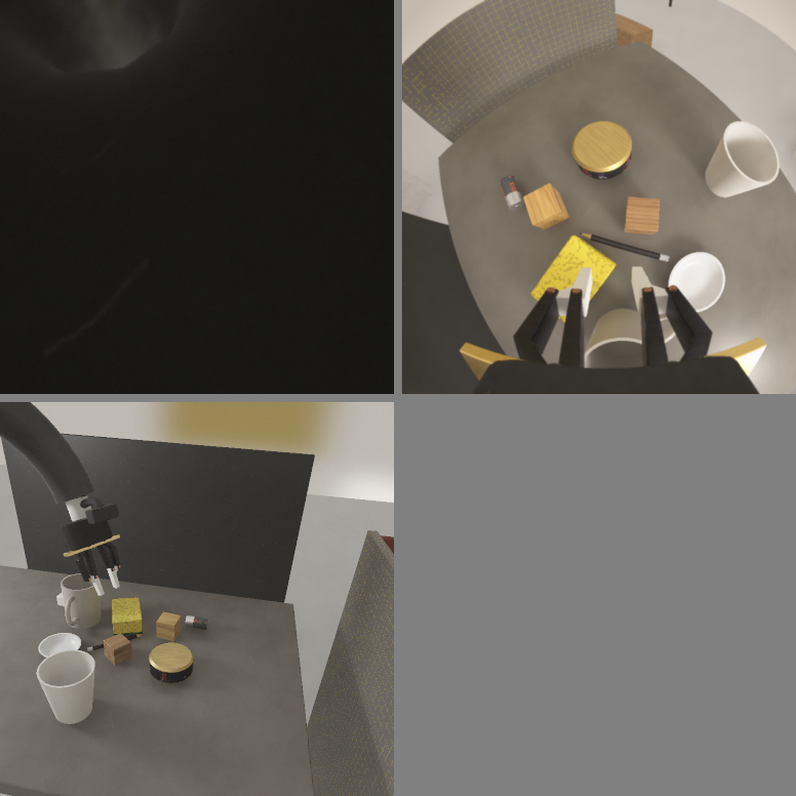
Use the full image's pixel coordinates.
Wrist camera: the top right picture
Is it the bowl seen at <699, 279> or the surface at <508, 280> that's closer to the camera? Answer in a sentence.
That's the bowl seen at <699, 279>.
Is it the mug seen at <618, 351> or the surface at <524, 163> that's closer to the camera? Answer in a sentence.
That's the mug seen at <618, 351>.
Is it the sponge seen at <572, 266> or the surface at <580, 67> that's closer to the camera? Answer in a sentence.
That's the sponge seen at <572, 266>.
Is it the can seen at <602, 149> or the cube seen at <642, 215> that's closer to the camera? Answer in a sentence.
That's the cube.
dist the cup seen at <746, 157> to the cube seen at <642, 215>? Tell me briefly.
roughly 18.2 cm
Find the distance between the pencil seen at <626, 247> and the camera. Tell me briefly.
Approximately 24.4 cm.
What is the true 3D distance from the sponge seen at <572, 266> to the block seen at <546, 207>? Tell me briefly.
Roughly 7.9 cm in a straight line.
